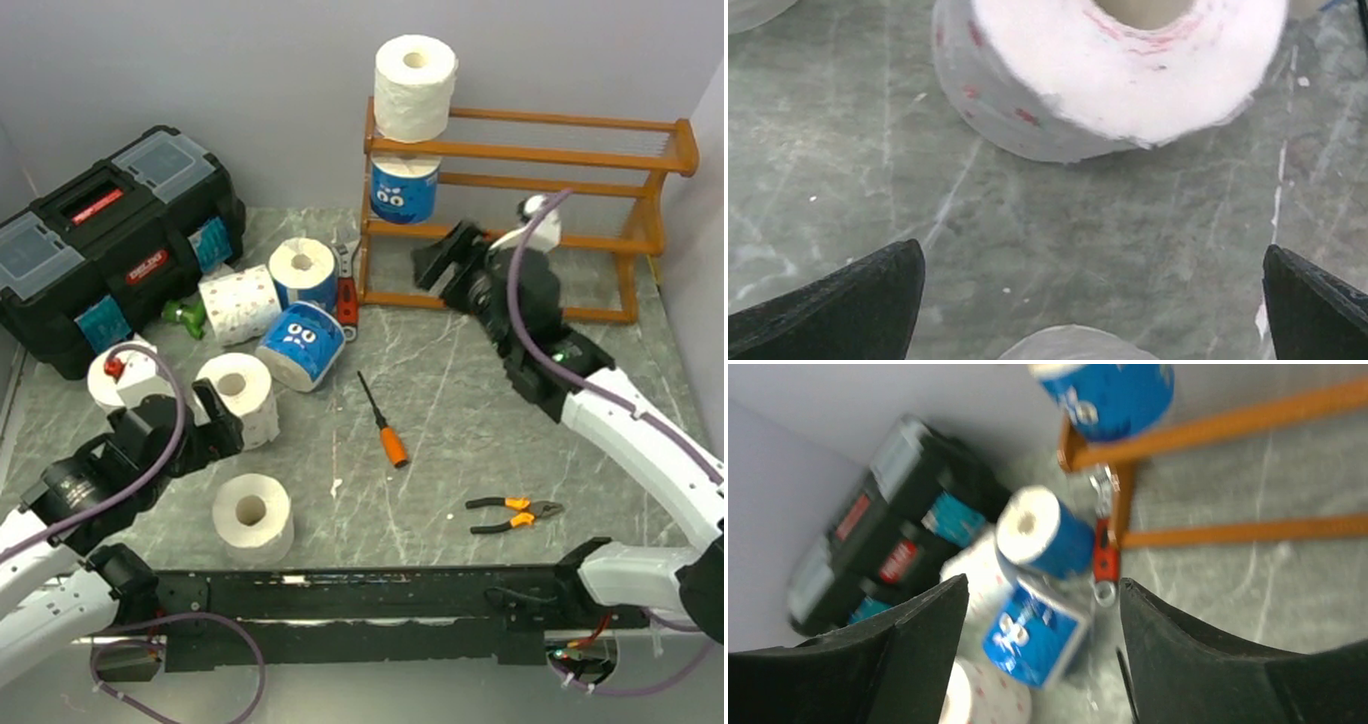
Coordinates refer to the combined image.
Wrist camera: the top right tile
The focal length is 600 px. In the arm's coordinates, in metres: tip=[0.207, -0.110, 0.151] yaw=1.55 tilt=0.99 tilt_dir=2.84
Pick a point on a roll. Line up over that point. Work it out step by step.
Roll: pixel (1112, 4)
Where the gripper would land: (981, 235)
Offset right in the image ≈ 0.019 m
Offset up in the image ≈ 0.078 m
Image right, in the arm's axes = (cos(yaw), sin(yaw)) = (cos(1.55), sin(1.55)) = (0.021, 1.000)
Image up, in the arm's axes = (-sin(yaw), cos(yaw)) = (-1.000, 0.021)
Move = offset right × image right + offset up × image up = 0.019 × (0.021, 1.000) + 0.078 × (-1.000, 0.021) = (-0.078, 0.021) m
Goal = tip + move = (0.207, -0.110) + (-0.078, 0.021) = (0.129, -0.089) m
Distance to move = √((-0.078)² + 0.021²) = 0.081 m
Already lined up (within 0.02 m)? 0.081 ≥ 0.02, so no
